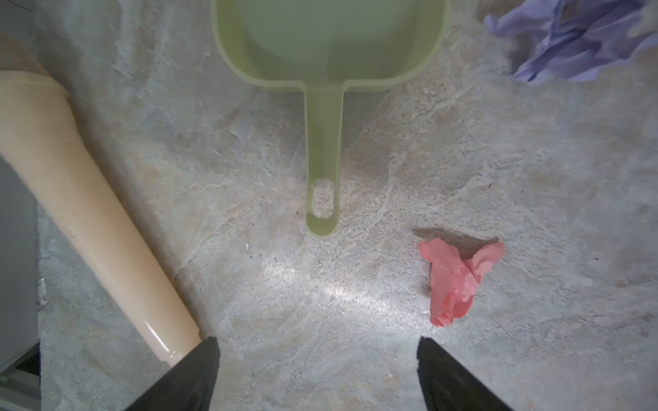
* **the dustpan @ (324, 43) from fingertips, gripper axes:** 0.2 inches right, then 4.5 inches up, then 4.2 inches forward
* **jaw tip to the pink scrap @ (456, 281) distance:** 4.1 inches
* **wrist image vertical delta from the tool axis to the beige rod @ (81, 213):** 1.0 inches up
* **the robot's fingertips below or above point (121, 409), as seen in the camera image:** above
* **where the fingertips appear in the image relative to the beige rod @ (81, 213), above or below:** below
